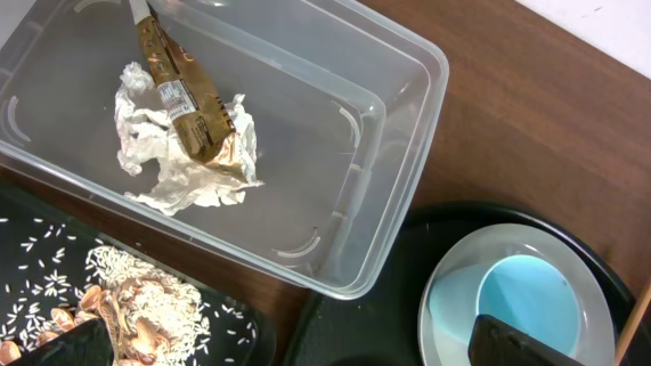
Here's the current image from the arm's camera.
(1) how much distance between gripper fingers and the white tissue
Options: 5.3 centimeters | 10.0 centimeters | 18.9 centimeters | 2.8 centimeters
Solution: 18.9 centimeters
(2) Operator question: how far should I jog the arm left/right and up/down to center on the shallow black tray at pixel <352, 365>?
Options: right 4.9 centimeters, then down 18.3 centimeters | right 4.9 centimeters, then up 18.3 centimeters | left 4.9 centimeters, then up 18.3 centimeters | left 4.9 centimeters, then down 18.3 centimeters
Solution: right 4.9 centimeters, then down 18.3 centimeters
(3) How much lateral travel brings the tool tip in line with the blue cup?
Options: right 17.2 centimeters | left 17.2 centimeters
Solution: right 17.2 centimeters
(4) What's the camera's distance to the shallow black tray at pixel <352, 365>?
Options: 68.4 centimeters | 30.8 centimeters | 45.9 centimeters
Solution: 30.8 centimeters
